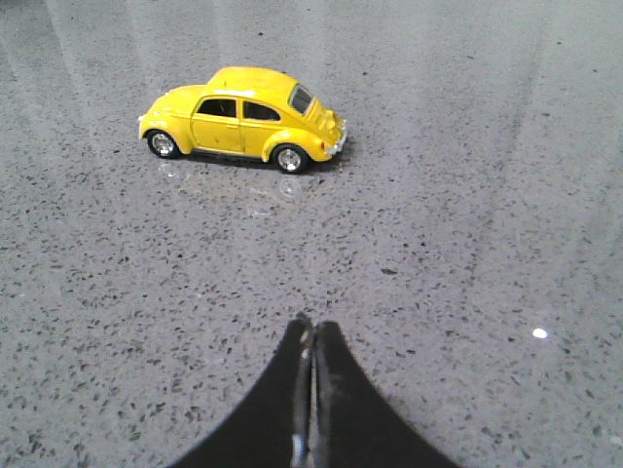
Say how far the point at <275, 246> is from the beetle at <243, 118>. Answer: approx 73mm
